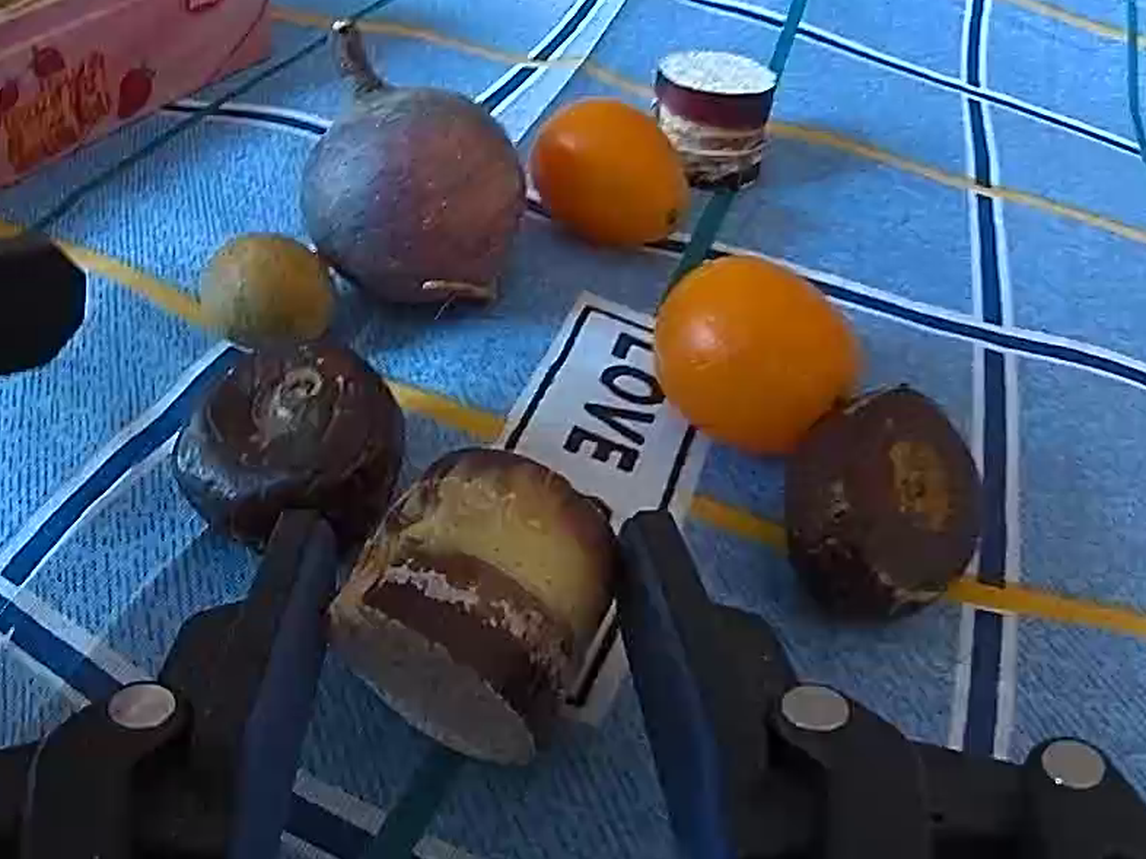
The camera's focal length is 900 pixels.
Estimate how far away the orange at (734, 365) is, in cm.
16.3
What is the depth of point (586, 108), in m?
0.21
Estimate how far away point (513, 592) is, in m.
0.10
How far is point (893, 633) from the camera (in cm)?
13.0
